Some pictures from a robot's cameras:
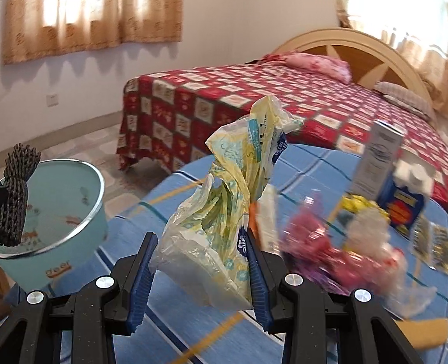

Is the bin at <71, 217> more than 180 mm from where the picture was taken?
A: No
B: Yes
B
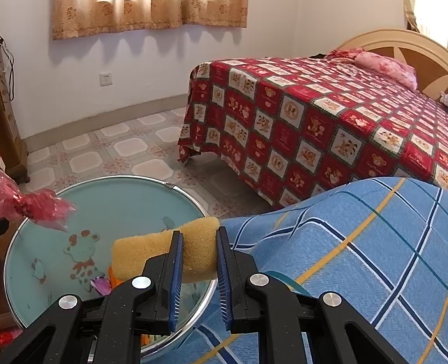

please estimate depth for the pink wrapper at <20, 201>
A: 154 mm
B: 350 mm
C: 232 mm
A
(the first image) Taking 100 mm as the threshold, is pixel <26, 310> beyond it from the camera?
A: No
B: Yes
A
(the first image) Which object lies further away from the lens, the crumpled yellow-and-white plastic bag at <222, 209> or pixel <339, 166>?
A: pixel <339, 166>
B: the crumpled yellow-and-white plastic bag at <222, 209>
A
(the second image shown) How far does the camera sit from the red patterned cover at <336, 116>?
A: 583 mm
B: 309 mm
A
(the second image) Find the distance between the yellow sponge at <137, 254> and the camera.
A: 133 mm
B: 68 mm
A
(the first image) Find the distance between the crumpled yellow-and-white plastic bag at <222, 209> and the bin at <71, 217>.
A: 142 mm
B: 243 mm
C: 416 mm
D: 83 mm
C
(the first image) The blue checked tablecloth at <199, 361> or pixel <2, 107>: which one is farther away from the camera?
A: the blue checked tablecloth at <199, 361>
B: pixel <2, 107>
B
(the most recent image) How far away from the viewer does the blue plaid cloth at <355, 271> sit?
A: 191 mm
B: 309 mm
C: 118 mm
A
